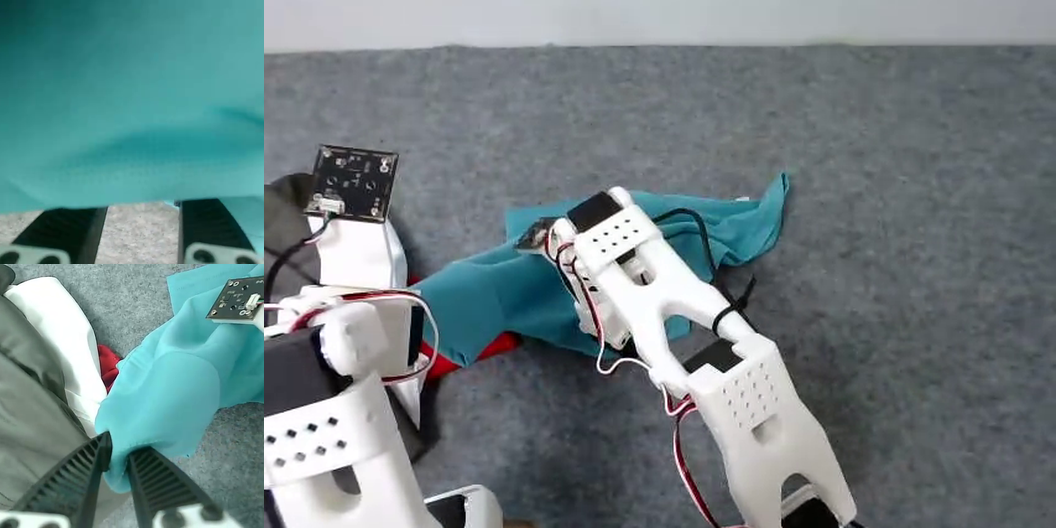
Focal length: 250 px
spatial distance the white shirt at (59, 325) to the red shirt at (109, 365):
66 millimeters
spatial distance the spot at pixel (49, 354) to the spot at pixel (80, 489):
178 millimeters
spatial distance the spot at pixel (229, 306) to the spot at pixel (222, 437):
139 millimeters
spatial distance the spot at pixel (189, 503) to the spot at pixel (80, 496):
37 millimeters
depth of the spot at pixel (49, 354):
239 millimeters
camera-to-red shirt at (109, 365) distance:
272 millimeters
